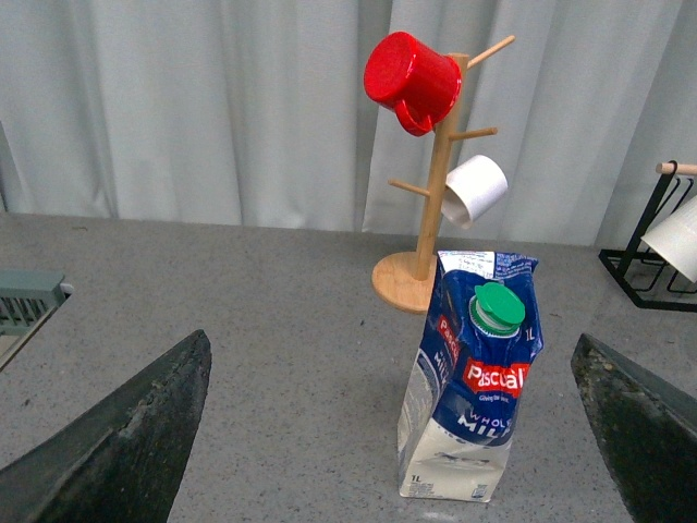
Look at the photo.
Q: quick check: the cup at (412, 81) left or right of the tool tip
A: right
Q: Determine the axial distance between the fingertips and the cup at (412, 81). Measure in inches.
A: 13.3
